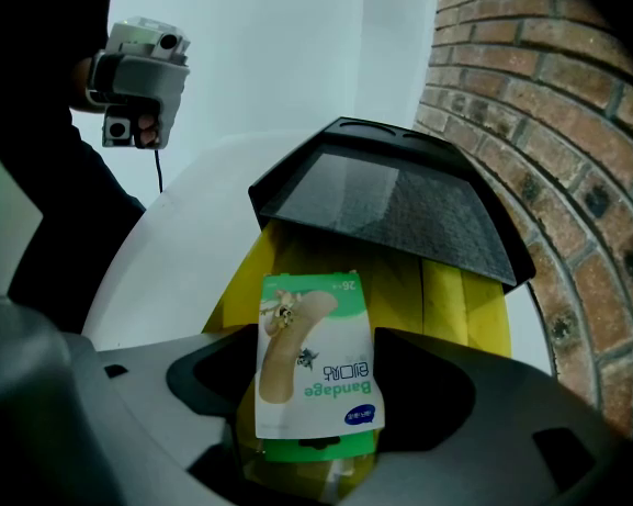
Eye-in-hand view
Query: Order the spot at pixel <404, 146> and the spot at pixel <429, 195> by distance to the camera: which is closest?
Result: the spot at pixel <429, 195>
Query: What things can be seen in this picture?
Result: In view are a bandage packet, a yellow container with a black top, a white curved surface, a brick wall, gripper jaws, and a person in dark clothes holding a grey and white device.
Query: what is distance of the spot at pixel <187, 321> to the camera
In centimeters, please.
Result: The spot at pixel <187, 321> sits about 12.9 cm away.
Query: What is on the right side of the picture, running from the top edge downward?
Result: It is a brick wall.
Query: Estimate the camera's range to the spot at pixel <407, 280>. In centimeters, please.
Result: Maybe 13.3 cm.
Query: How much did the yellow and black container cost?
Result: The photo doesn't show what the container cost, so I can't tell.
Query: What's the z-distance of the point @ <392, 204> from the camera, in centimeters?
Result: It's 11.8 cm away.
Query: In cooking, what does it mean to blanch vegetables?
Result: It means boiling them briefly and then cooling them quickly, usually in ice water.
